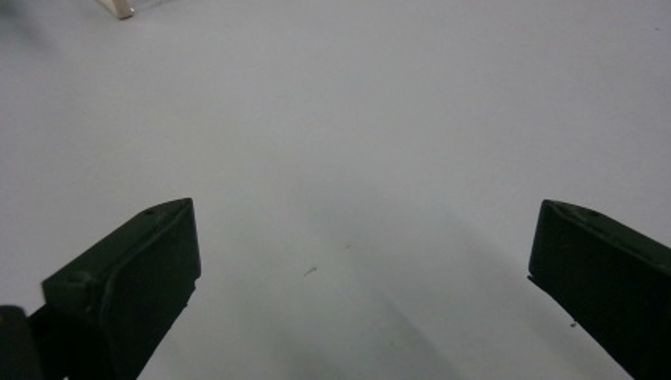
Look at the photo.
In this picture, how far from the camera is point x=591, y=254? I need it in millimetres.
72 mm
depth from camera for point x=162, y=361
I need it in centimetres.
12.1 cm
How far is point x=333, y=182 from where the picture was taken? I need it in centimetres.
16.9 cm
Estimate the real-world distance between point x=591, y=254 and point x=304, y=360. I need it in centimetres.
9.5 cm
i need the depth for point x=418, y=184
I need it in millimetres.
169 mm
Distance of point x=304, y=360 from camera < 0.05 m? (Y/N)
N
